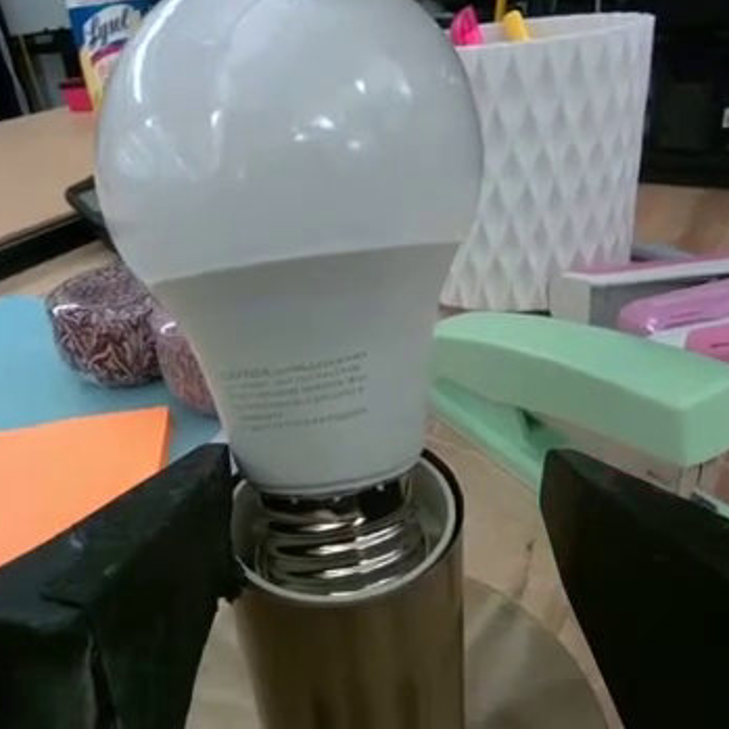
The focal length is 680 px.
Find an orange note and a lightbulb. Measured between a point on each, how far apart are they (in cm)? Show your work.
Orange note: at (40, 475), depth: about 23.3 cm
Lightbulb: at (291, 147), depth: about 7.4 cm
Difference across the image: about 11.0 cm
Depth difference = 23.3 - 7.4 = 15.9 cm
Total distance = sqrt(difference across the image^2 + depth difference^2) = sqrt(11.0^2 + 15.9^2) = 19.3 cm
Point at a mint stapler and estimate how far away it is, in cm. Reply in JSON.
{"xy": [546, 383], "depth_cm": 20.1}
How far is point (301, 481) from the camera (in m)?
0.09
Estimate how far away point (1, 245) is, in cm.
47.8
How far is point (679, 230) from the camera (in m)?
0.39
